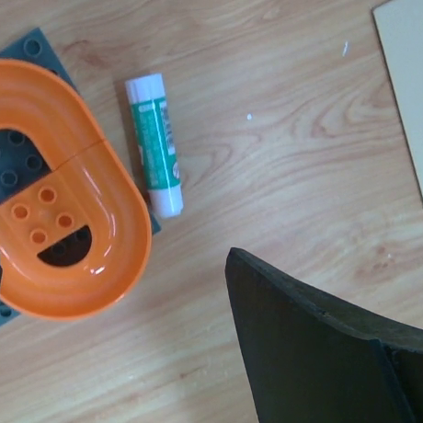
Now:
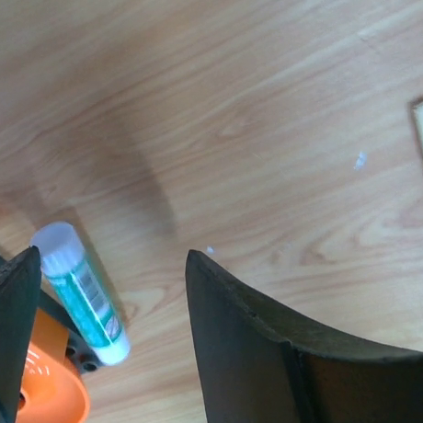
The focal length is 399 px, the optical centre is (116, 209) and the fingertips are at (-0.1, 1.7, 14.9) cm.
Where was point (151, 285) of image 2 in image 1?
[203, 151]
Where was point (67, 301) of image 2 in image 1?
[150, 128]
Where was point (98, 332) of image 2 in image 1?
[167, 170]
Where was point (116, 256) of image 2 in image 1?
[183, 116]
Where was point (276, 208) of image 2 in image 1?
[295, 81]
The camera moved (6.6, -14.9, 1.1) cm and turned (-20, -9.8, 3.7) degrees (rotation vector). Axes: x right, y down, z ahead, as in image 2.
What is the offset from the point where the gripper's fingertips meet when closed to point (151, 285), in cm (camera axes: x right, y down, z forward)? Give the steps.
Match in image 1: (203, 151)
Lens distortion: small
Corrected for the turn = (203, 151) rotated by (20, 9.8, -3.7) degrees = (286, -24)
Parallax in y = -24 − 285 = -309 px
Pixels from centre = -24 − 209 = -233 px
Depth = (focal length × move down − pixels from centre × move ahead) ÷ parallax = (399 × (-14.9) − (-233) × 1.1) ÷ (-309) = (-5945.1 − (-256.3)) ÷ (-309) = -5688.8 ÷ (-309) = 18.4 cm
Right of the camera = (x − centre x) × depth ÷ focal length = (151 − 116) × 18.4 ÷ 399 = 1.6 cm
Down from the camera = (y − centre y) × depth ÷ focal length = (285 − 209) × 18.4 ÷ 399 = 3.5 cm
Offset = (right, down, depth) − fingertips = (1.6, 3.5, 18.4) − (-0.1, 1.7, 14.9) = (1.7, 1.8, 3.5) cm
Between the fingers? no
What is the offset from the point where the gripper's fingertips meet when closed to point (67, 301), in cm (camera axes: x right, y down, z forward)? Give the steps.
Match in image 1: (150, 128)
Lens distortion: small
Corrected for the turn = (150, 128) rotated by (20, 9.8, -3.7) degrees = (220, -46)
Parallax in y = -46 − 301 = -347 px
Pixels from centre = -46 − 209 = -255 px
Depth = (focal length × move down − pixels from centre × move ahead) ÷ parallax = (399 × (-14.9) − (-255) × 1.1) ÷ (-347) = (-5945.1 − (-280.5)) ÷ (-347) = -5664.6 ÷ (-347) = 16.3 cm
Right of the camera = (x − centre x) × depth ÷ focal length = (67 − 116) × 16.3 ÷ 399 = -2.0 cm
Down from the camera = (y − centre y) × depth ÷ focal length = (301 − 209) × 16.3 ÷ 399 = 3.8 cm
Offset = (right, down, depth) − fingertips = (-2.0, 3.8, 16.3) − (-0.1, 1.7, 14.9) = (-1.9, 2.1, 1.4) cm
Between the fingers? no
